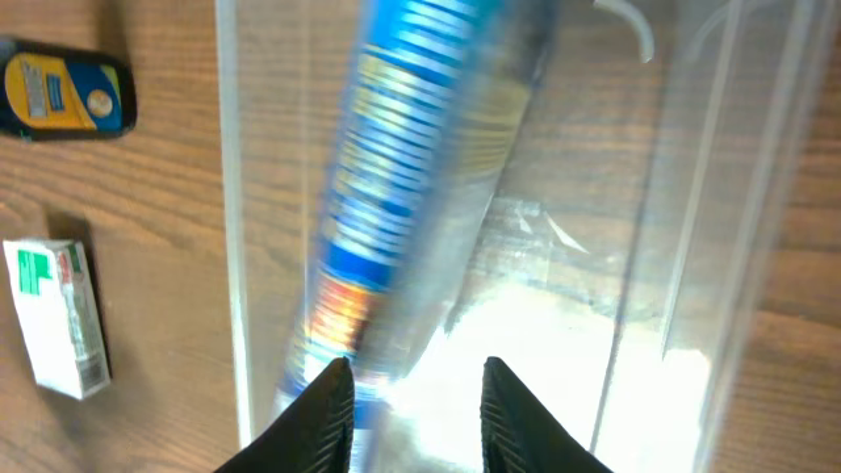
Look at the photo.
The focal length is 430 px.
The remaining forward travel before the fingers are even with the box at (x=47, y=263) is 18.4 centimetres.
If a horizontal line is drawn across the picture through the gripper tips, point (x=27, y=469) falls below it.
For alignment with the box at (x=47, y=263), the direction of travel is left.
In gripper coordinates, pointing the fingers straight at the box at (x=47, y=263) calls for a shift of 25.6 centimetres to the left and 6.8 centimetres down.
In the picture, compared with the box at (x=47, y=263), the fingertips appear lower.
